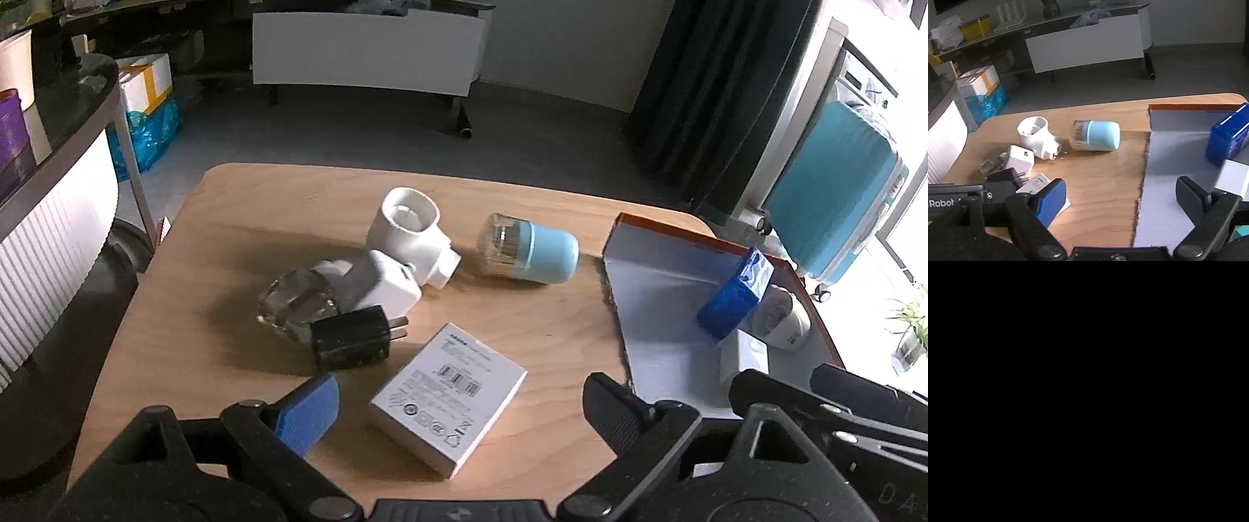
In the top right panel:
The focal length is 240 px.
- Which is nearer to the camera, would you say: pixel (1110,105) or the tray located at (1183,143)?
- The tray located at (1183,143) is nearer the lens.
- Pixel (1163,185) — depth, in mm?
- Pixel (1163,185) sits about 285 mm away.
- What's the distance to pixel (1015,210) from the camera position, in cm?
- Pixel (1015,210) sits about 8.3 cm away.
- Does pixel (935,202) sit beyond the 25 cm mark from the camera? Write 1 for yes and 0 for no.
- 0
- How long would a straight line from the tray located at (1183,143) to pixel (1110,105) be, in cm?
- Close to 18.0 cm.
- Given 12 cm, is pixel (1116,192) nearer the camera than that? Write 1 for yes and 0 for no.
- 0
